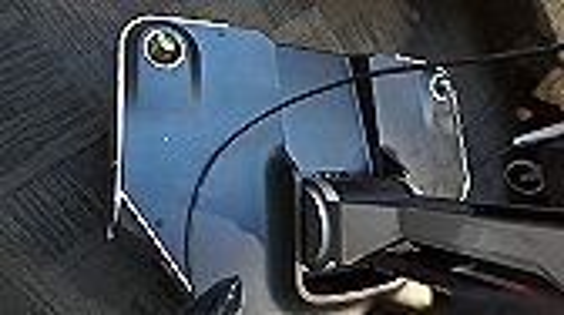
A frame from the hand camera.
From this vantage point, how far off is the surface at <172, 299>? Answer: 74.8 cm.
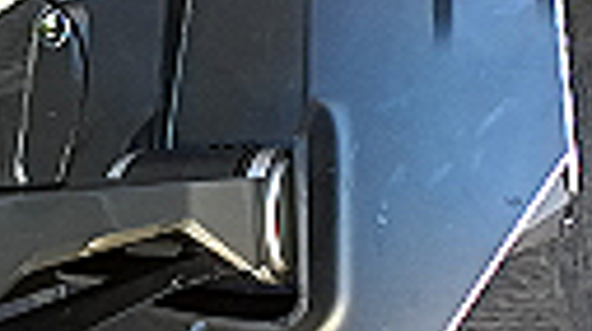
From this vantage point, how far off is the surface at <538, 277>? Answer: 67.4 cm.
